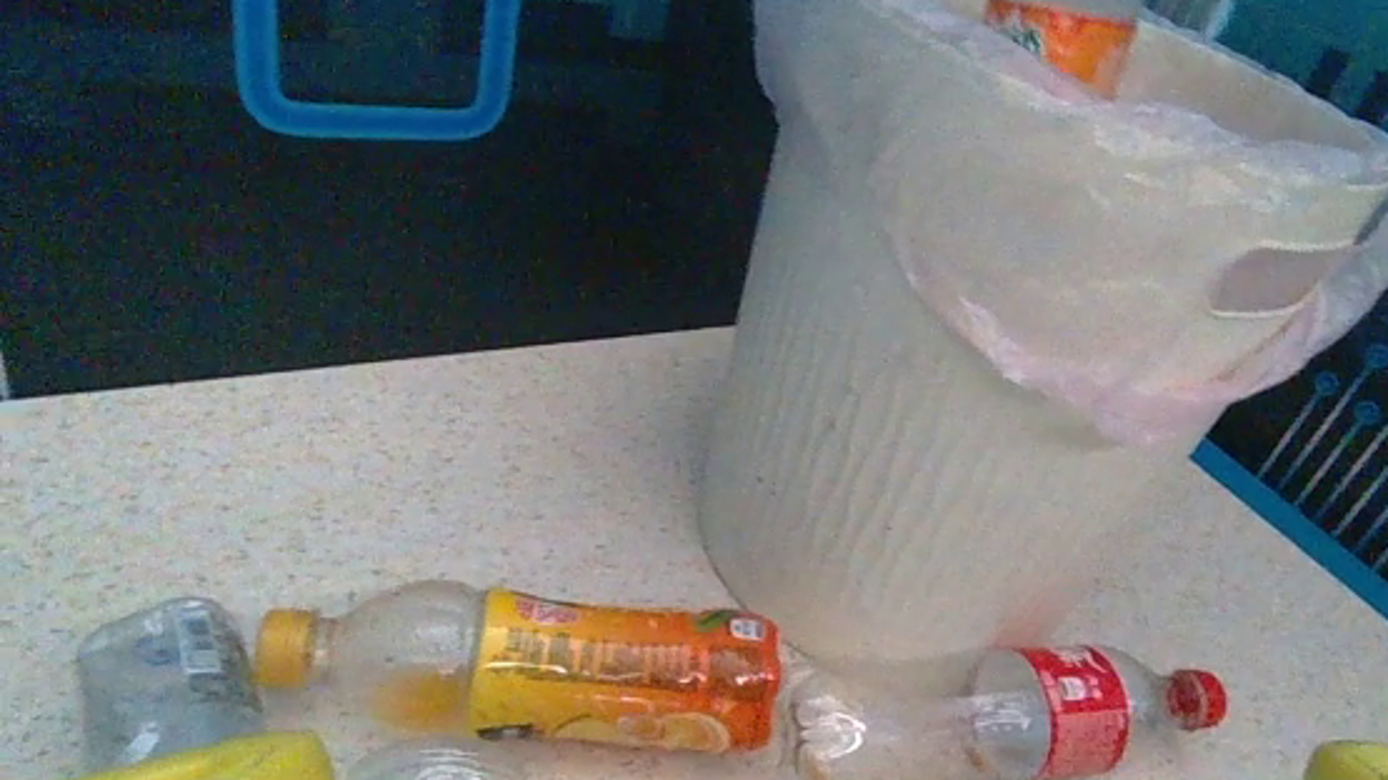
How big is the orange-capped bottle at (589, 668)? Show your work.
Physical size: about 20.1 cm
Edges: (259, 644), (778, 682)
Size in pixels = sqrt((778 - 259)^2 + (682 - 644)^2) = 520 px
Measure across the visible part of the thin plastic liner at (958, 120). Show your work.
Physical size: about 26.5 cm
Edges: (756, 4), (1335, 336)
Size in pixels = sqrt((1335 - 756)^2 + (336 - 4)^2) = 667 px
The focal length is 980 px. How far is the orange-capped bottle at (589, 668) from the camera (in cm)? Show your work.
Depth = focal length * physical size / size in pixels = 980 * 20.1 / 520 = 37.9 cm
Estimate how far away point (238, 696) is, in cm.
34.1
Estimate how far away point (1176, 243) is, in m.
0.324
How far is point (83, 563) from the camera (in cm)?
41.8
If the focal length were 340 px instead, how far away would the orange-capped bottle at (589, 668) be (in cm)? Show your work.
Depth = focal length * physical size / size in pixels = 340 * 20.1 / 520 = 13.1 cm
